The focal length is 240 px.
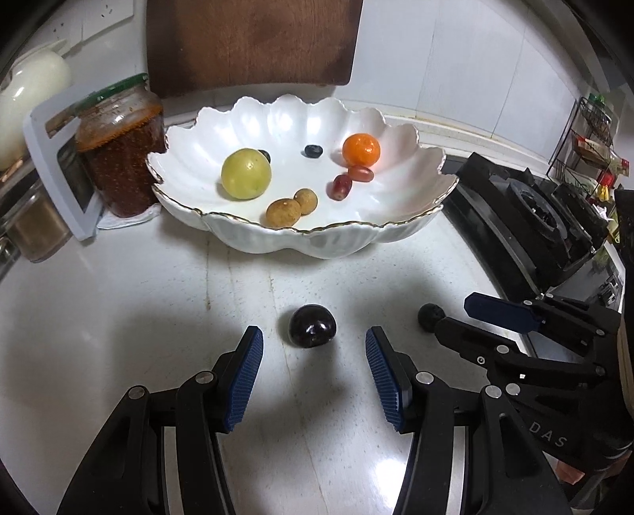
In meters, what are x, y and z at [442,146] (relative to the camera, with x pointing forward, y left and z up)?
(0.395, -0.258, 0.245)

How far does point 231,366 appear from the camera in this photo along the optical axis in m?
0.085

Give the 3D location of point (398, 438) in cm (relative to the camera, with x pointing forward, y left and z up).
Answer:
(11.6, -5.2, -10.4)

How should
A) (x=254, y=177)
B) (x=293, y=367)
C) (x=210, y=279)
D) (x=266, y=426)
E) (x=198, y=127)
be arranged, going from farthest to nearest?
1. (x=198, y=127)
2. (x=254, y=177)
3. (x=210, y=279)
4. (x=293, y=367)
5. (x=266, y=426)

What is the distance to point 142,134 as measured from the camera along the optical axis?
156mm

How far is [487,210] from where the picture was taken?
0.239 m

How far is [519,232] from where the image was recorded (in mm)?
197

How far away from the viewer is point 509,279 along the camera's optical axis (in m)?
0.196

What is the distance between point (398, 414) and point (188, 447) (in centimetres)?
6.4

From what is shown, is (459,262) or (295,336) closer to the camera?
(295,336)

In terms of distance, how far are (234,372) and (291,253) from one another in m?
0.124

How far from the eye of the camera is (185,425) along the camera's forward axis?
0.172 feet

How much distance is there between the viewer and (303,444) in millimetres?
113

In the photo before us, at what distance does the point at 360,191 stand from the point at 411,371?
202 mm

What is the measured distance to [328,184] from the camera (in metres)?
0.246

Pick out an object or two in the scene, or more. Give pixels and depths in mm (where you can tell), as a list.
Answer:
- white-framed rack (59,170)
- wooden board (253,43)
- white scalloped bowl (253,237): 127 mm
- dark glossy plum (312,326): 138 mm
- dull dark blueberry (430,317): 157 mm
- green fruit (246,179): 196 mm

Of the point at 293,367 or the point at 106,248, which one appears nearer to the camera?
the point at 293,367

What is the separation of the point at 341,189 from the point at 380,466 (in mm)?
225
